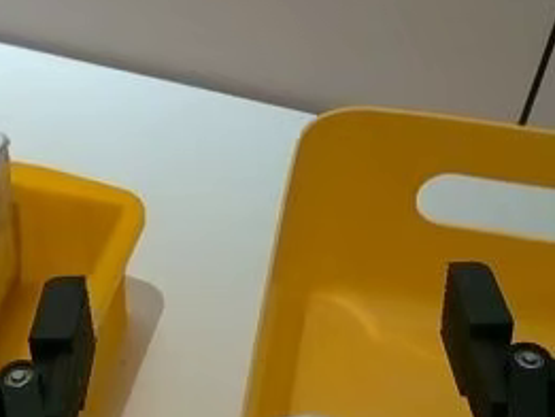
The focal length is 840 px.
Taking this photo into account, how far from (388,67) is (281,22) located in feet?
0.24

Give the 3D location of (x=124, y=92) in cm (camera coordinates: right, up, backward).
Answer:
(-10.1, 7.7, -54.7)

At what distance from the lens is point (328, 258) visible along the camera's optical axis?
1.389 feet

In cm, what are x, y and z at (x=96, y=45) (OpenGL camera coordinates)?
(-12.6, 11.3, -57.2)

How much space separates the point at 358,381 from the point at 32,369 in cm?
26.9

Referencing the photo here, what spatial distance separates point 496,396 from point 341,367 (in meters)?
0.26

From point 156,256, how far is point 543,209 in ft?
0.76

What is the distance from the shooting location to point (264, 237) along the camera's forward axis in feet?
1.54

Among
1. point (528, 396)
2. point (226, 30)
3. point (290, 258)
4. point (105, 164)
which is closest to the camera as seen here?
point (528, 396)

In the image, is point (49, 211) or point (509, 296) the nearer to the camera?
point (49, 211)

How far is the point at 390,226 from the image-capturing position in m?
0.41

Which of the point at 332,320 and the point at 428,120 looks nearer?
the point at 428,120

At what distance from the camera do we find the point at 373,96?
552 millimetres

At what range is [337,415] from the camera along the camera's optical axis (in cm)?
39.3

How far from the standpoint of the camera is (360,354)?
0.42m

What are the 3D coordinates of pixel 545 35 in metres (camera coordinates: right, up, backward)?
(0.157, 0.102, -0.496)

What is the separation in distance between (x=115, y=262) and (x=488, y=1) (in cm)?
27.5

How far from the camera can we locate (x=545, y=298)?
0.43m

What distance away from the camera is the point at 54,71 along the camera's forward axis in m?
0.56

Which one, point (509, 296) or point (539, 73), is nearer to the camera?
point (509, 296)

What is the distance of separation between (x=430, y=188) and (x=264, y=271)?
0.403 feet

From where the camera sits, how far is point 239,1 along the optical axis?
525 millimetres

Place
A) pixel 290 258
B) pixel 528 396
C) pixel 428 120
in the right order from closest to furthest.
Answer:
pixel 528 396
pixel 428 120
pixel 290 258
